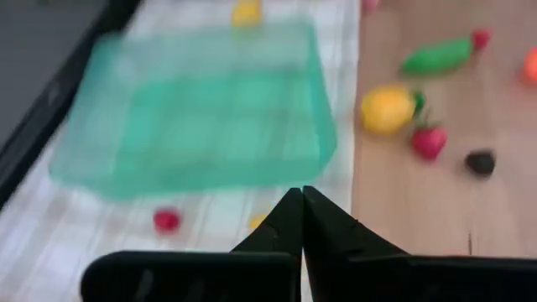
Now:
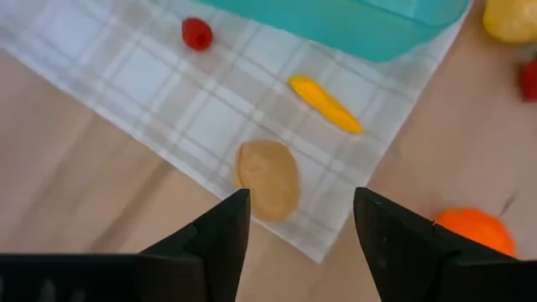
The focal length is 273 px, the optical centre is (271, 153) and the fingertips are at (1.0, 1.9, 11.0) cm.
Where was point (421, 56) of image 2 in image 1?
[337, 166]
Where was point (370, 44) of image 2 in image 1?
[293, 176]
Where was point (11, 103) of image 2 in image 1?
out of view
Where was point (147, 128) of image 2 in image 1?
out of view
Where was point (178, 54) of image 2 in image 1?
[155, 241]
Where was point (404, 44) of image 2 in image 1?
[315, 168]
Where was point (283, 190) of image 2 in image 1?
out of view
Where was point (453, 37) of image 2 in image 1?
[352, 145]
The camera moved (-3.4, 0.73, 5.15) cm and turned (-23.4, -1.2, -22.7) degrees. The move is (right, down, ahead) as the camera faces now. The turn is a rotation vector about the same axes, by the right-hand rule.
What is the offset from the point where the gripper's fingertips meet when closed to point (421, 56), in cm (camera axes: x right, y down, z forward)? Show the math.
In image 1: (337, 166)
Lens distortion: small
With the camera's turn undone = (337, 166) rotated by (23.4, 1.2, 22.7) degrees = (358, 81)
Shift in x = 358 - 421 = -63 px
Pixels from centre = 358 - 271 = 87 px
Depth = (focal length * move right - pixels from centre * move ahead) / shift = (273 * (-3.4) - 87 * 5.15) / (-63) = (-928.2 - 448.05) / (-63) = -1376.25 / (-63) = 21.8 cm
Right of the camera ~ 12.1 cm
Down from the camera ~ -7.9 cm
From the fingertips = (right, down, depth) - fingertips = (12.1, -7.9, 21.8) - (1.0, 1.9, 11.0) = (11.1, -9.8, 10.8) cm
Is that point where the fingertips would close? no
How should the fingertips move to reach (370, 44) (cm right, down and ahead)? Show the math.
In image 1: (293, 176)
Lens distortion: small
With the camera's turn undone = (293, 176) rotated by (23.4, 1.2, 22.7) degrees = (311, 73)
Shift in x = 311 - 370 = -59 px
Pixels from centre = 311 - 271 = 40 px
Depth = (focal length * move right - pixels from centre * move ahead) / shift = (273 * (-3.4) - 40 * 5.15) / (-59) = (-928.2 - 206) / (-59) = -1134.2 / (-59) = 19.2 cm
Right of the camera ~ 7.1 cm
Down from the camera ~ -7.8 cm
From the fingertips = (right, down, depth) - fingertips = (7.1, -7.8, 19.2) - (1.0, 1.9, 11.0) = (6.1, -9.7, 8.2) cm
Is that point where the fingertips would close? no
